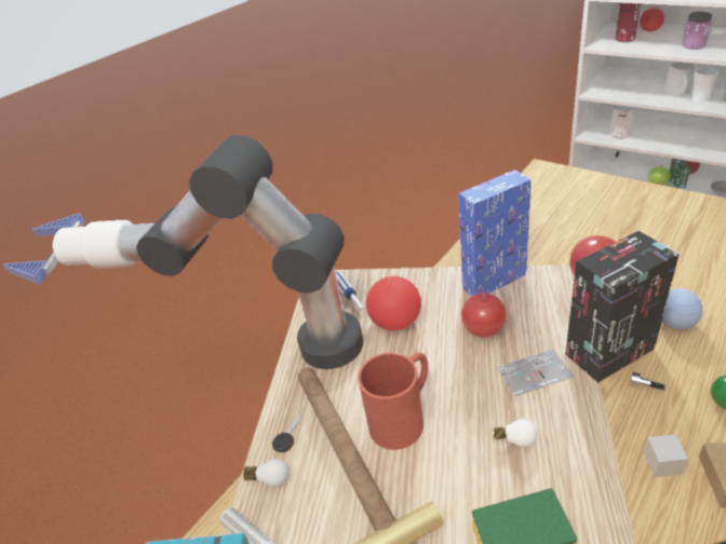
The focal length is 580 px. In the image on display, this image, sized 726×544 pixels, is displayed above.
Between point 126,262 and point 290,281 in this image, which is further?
point 126,262

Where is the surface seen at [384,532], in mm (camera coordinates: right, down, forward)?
(22, 269, 598)

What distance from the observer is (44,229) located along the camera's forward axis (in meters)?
0.926

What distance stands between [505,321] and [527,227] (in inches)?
6.11

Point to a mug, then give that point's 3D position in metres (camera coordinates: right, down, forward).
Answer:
[399, 411], at (0.042, 0.159, 0.658)

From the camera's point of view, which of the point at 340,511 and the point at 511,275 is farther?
the point at 511,275

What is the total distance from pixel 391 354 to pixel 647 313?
322 mm

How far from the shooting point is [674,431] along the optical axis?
0.665 meters

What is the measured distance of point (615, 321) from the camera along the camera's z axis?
671 millimetres

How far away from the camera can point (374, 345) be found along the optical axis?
843 millimetres

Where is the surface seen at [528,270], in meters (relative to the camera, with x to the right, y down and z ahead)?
(0.269, -0.003, 0.925)

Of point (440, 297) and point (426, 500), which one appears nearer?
point (426, 500)

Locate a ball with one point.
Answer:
(682,310)

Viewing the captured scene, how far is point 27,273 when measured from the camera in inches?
33.26

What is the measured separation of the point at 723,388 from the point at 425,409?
356 millimetres

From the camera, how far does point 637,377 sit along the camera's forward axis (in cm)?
71.0

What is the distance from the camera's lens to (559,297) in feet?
2.844

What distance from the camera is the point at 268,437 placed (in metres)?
0.745

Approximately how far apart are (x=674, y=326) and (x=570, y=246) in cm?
23.8

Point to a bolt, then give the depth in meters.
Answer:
[644,382], 0.709 meters
